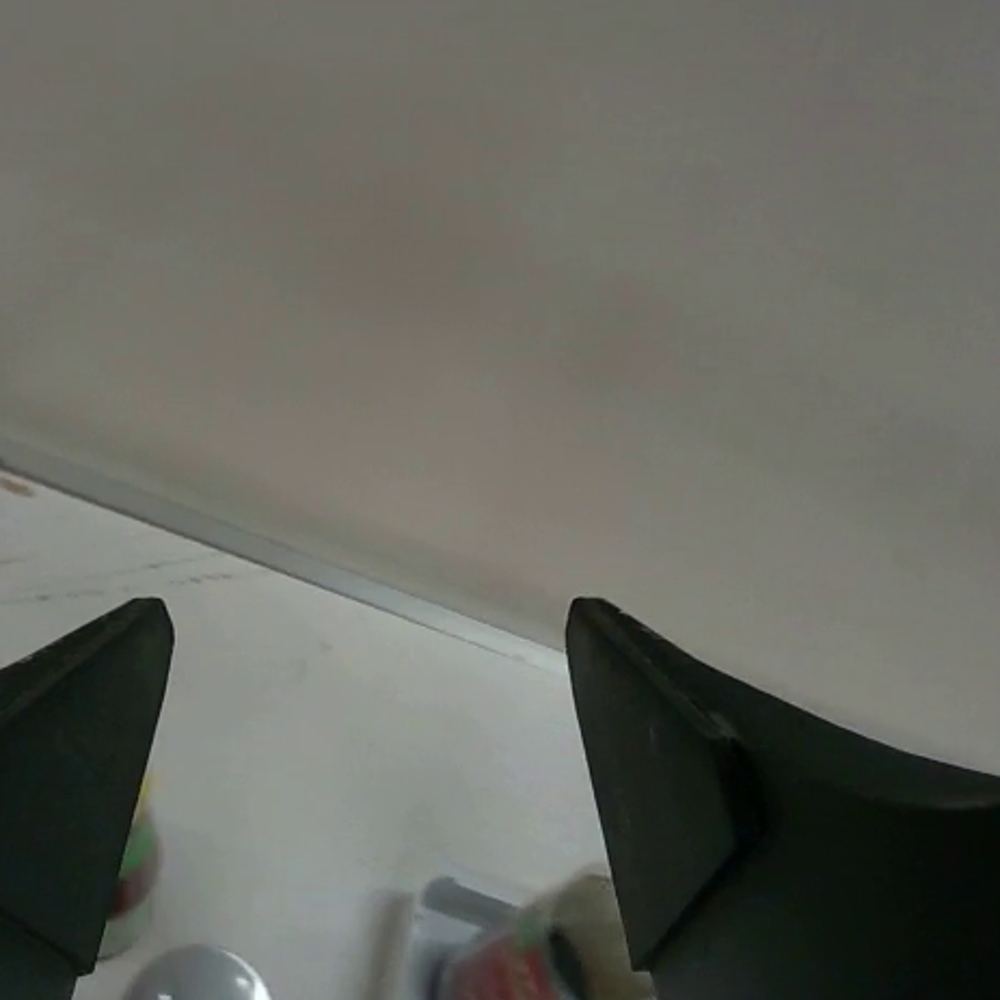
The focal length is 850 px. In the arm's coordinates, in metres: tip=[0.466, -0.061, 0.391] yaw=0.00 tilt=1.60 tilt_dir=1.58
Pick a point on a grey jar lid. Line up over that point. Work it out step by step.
Grey jar lid: at (197, 994)
Where the gripper would land: (200, 951)
Error right in the picture: about 0.001 m
Error up in the picture: about -0.015 m
Picture right, in the arm's axes = (cos(yaw), sin(yaw)) = (cos(0.00), sin(0.00)) = (1.000, 0.000)
Picture up, in the arm's axes = (-sin(yaw), cos(yaw)) = (0.000, 1.000)
Move = error right * picture right + error up * picture up = 0.001 * (1.000, 0.000) + (-0.015) * (0.000, 1.000) = (0.001, -0.015) m
Target = tip + move = (0.466, -0.061) + (0.001, -0.015) = (0.467, -0.076) m
Distance to move = sqrt(0.001^2 + (-0.015)^2) = 0.015 m
Lined up already (within 0.02 m)? 0.015 < 0.02, so yes
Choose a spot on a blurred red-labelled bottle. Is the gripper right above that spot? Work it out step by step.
Blurred red-labelled bottle: at (549, 968)
Where the gripper would land: (200, 951)
Error right in the picture: about 0.138 m
Error up in the picture: about 0.001 m
Picture right, in the arm's axes = (cos(yaw), sin(yaw)) = (cos(0.00), sin(0.00)) = (1.000, 0.000)
Picture up, in the arm's axes = (-sin(yaw), cos(yaw)) = (0.000, 1.000)
Move = error right * picture right + error up * picture up = 0.138 * (1.000, 0.000) + 0.001 * (0.000, 1.000) = (0.138, 0.001) m
Target = tip + move = (0.466, -0.061) + (0.138, 0.001) = (0.604, -0.060) m
Distance to move = sqrt(0.138^2 + 0.001^2) = 0.138 m
Lined up (within 0.02 m)? 0.138 >= 0.02, so no
